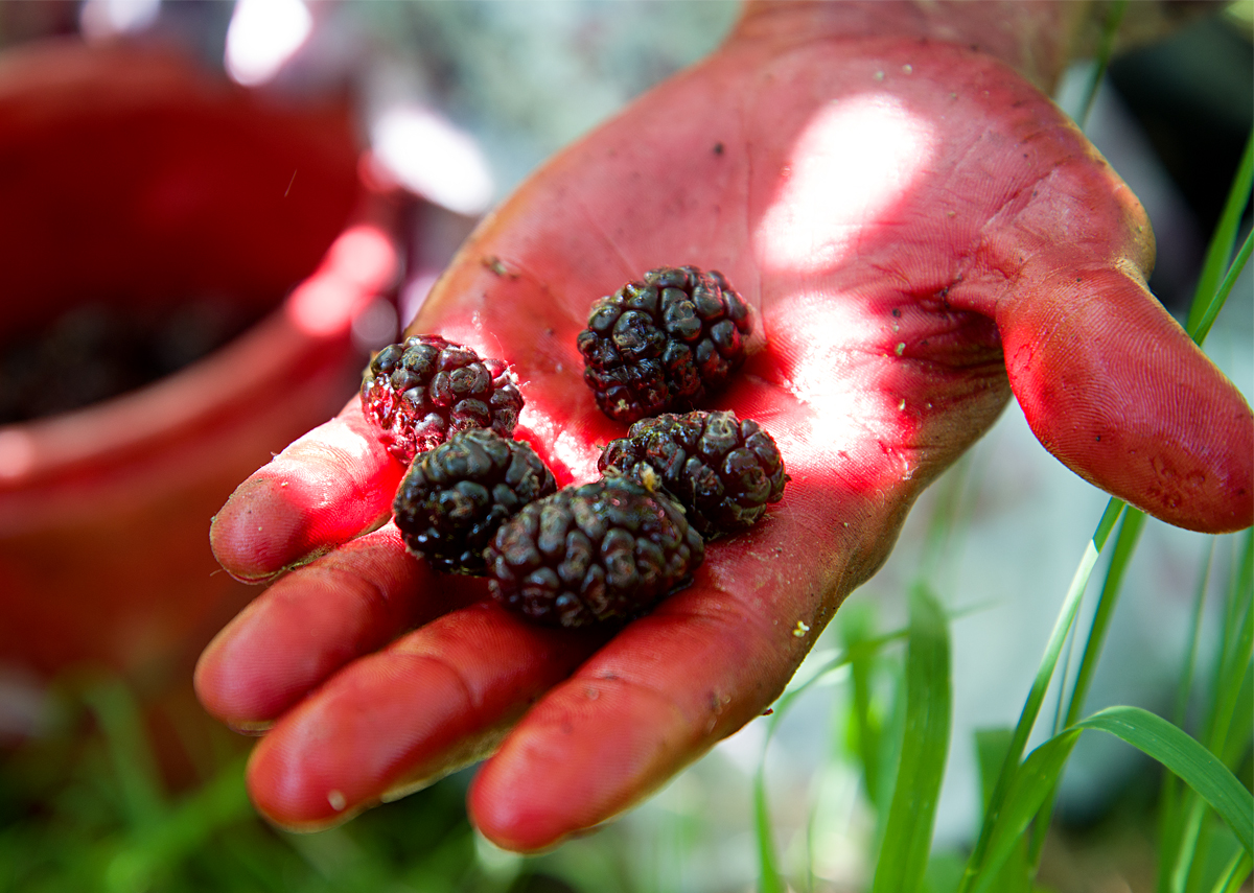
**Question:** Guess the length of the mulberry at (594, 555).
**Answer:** approximately 1.0 inches

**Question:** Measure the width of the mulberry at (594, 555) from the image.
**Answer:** approximately 0.6 inches

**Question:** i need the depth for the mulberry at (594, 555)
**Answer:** approximately 5.9 inches

